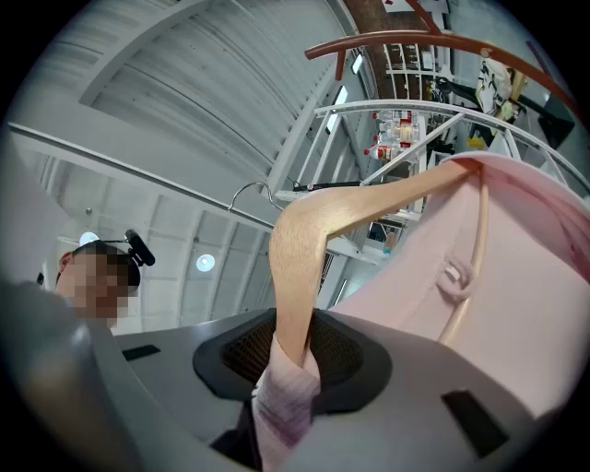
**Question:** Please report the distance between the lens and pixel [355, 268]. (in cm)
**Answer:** 351.8 cm

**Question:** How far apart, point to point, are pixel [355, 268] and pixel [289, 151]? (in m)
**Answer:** 3.211 m

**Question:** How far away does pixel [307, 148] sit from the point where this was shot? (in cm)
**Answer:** 195.6 cm

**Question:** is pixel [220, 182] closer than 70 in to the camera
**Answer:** yes

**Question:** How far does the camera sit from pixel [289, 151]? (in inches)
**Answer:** 59.9 in

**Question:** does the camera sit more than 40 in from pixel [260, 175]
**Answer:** yes

